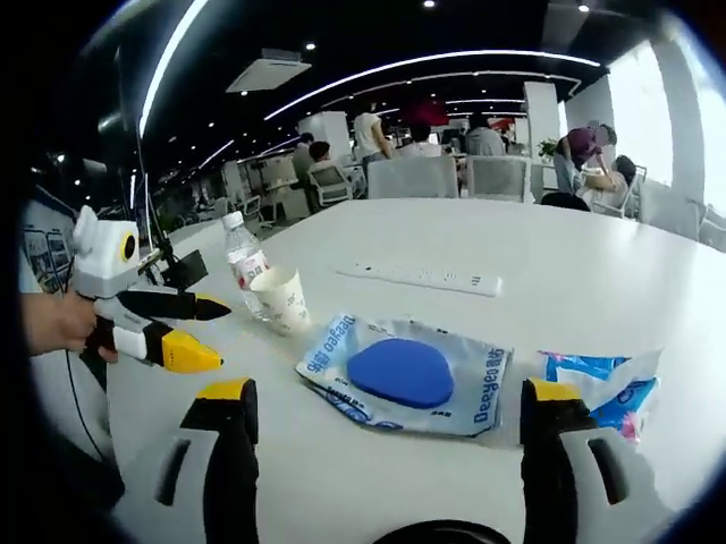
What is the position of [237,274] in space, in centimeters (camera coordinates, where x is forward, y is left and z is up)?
(31.6, 21.9, 0.5)

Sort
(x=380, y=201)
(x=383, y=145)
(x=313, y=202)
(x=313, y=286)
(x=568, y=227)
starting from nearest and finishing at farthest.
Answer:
(x=313, y=286) < (x=568, y=227) < (x=380, y=201) < (x=383, y=145) < (x=313, y=202)

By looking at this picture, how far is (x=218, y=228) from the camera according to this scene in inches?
67.02

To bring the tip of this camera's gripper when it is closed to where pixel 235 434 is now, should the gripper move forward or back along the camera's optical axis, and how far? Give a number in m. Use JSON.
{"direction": "back", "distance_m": 0.071}

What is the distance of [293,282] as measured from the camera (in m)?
0.299

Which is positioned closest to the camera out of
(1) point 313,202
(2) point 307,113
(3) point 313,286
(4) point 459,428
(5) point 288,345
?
(4) point 459,428

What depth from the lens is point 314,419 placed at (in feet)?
0.681

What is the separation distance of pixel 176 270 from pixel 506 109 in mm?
6454

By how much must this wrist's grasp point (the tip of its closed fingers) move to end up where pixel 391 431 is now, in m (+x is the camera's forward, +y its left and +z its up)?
(0.062, 0.003, -0.086)

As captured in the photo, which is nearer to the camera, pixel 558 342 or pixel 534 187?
pixel 558 342

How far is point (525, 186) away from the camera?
136.4 cm

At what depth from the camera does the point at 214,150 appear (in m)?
4.130

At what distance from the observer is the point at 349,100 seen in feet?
14.641

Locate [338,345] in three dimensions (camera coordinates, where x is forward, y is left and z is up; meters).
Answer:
(0.282, 0.054, -0.082)

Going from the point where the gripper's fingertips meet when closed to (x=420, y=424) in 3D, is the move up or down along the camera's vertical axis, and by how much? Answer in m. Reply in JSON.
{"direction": "down", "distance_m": 0.077}

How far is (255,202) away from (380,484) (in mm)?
5123

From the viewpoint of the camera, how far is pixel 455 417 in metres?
0.184

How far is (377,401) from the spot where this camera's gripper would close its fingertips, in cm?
11.6

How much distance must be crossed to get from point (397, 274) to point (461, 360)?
228 millimetres

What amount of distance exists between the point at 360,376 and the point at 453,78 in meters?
5.752

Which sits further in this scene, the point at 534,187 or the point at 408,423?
the point at 534,187

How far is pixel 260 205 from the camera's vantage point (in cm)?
438.6

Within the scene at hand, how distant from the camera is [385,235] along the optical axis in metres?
0.629

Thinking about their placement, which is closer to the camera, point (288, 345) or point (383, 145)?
point (288, 345)

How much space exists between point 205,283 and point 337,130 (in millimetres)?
5535

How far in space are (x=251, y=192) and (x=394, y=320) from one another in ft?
19.574

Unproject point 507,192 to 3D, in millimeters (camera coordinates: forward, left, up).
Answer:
(1447, -868, 600)
